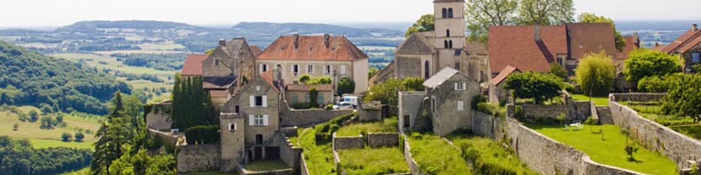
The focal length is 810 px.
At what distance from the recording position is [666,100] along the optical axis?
35.6 m

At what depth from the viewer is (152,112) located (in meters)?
56.4

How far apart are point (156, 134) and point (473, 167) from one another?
25.1 meters

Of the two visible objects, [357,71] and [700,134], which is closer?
[700,134]

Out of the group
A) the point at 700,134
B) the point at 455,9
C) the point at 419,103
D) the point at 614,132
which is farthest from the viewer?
the point at 455,9

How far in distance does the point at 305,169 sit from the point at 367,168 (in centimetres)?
432

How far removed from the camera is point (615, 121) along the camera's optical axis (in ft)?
131

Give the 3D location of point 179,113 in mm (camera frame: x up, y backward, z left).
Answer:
(-1800, -54982, 11680)

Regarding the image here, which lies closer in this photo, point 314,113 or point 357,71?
point 314,113

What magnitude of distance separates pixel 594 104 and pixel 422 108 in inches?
406

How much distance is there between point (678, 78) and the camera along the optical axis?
1494 inches

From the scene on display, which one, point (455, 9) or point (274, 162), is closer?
point (274, 162)

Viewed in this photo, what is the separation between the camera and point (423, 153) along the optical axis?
140 feet

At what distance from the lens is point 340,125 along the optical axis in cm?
5184

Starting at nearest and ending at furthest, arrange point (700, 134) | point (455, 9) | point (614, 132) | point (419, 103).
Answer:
point (700, 134) → point (614, 132) → point (419, 103) → point (455, 9)

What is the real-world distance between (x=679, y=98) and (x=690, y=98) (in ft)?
2.87

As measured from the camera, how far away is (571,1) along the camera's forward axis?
7339 cm

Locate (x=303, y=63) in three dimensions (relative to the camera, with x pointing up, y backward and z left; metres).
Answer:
(2.00, -67.86, 3.93)

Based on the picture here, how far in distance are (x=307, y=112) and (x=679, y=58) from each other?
23.9 m

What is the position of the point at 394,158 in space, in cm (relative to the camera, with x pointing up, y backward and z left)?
(-394, -4504, -245)

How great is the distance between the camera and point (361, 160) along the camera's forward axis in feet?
147

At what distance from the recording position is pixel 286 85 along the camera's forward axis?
5987cm

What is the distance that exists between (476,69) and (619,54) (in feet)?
36.3
